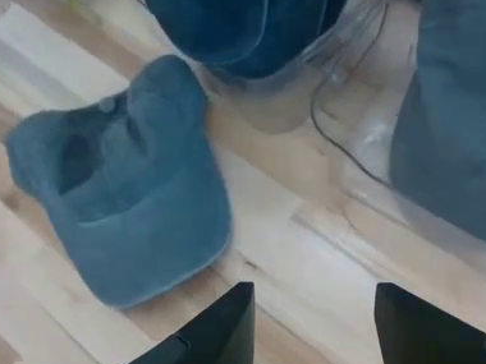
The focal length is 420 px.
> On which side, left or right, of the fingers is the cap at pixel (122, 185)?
Left, that's it.
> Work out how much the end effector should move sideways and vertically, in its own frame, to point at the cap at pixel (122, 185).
It's 13.7 centimetres to the left and 3.0 centimetres down.
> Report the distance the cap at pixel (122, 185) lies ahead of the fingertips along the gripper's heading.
Still 22.6 centimetres.
